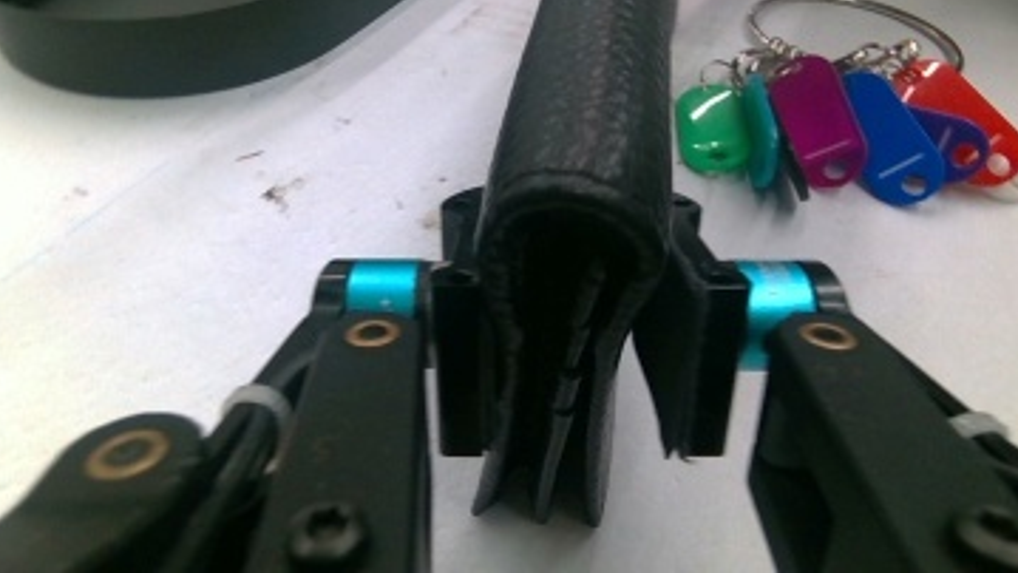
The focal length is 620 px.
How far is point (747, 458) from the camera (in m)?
0.136
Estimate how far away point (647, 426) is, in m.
0.140
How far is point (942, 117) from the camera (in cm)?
19.4
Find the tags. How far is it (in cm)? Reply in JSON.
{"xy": [849, 126], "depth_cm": 19.4}
